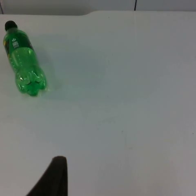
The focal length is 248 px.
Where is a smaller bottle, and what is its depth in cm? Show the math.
Position in the image: (23, 61)
Edges: (10, 63), (35, 53)
Apparent span = sqrt((35 - 10)^2 + (63 - 53)^2) = 27 px
Real span: about 5.9 cm
Distance = focal length * real span / apparent span = 248 * 5.9 / 27 = 54.2 cm
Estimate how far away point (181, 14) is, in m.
0.706
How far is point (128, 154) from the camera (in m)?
0.436
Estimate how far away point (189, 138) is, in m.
0.452
